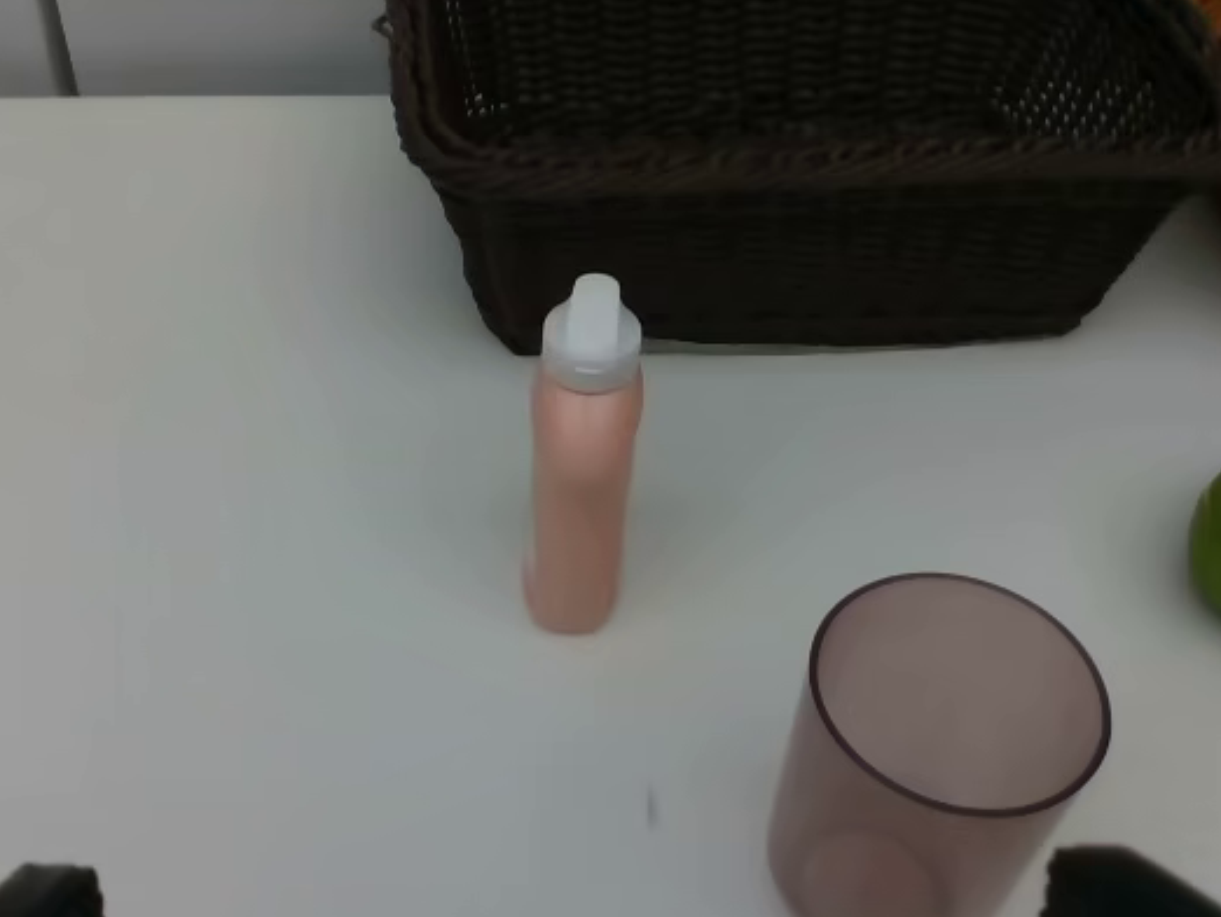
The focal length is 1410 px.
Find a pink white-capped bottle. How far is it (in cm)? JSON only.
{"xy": [583, 459], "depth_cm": 41.0}
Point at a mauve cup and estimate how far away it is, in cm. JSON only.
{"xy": [936, 768], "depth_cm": 40.1}
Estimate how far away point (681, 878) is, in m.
0.417
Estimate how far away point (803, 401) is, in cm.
54.5
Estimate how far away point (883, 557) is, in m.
0.498
